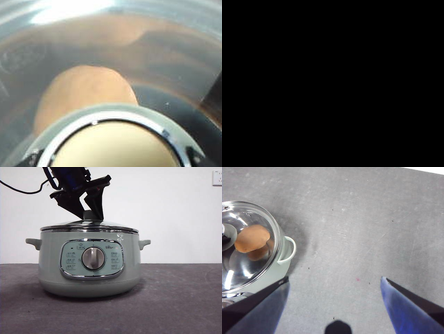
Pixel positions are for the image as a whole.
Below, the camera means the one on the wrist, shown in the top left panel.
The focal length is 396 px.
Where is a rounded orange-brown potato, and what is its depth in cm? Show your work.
Position in the image: (87, 96)
Opposite edges: (38, 105), (125, 79)
Size in the image = sqrt((125 - 38)**2 + (105 - 79)**2) = 91 px
Real size ~ 4.6 cm
Distance = focal length * real size / size in the image = 396 * 4.6 / 91 = 20.0 cm
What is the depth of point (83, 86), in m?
0.191
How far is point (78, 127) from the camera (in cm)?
11.5
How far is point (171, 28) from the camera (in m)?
0.206
